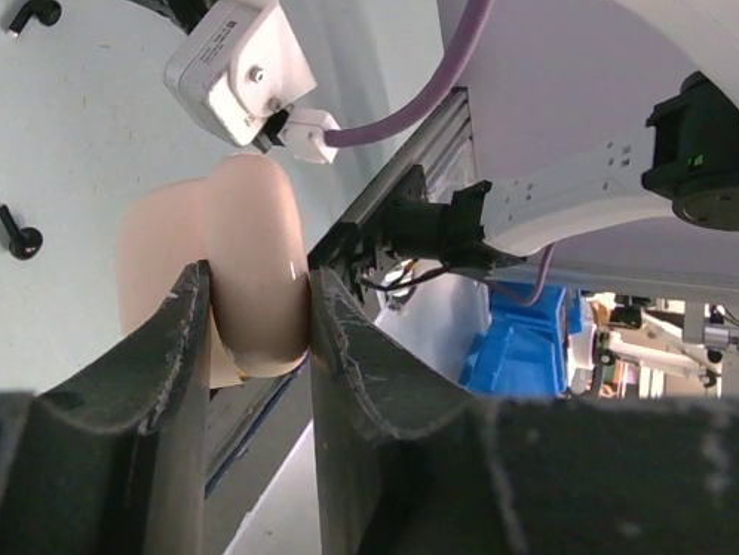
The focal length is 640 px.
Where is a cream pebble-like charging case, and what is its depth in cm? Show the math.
Position in the image: (261, 247)
Opposite edges: (203, 178), (222, 385)
Size in pixels = √((222 - 203)² + (385 - 178)²) = 208 px
Actual size ≈ 4.8 cm
Depth = focal length · actual size / size in pixels = 640 · 4.8 / 208 = 14.8 cm
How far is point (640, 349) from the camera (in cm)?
145.2
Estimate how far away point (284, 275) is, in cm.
14.0
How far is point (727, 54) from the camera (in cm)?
30.0
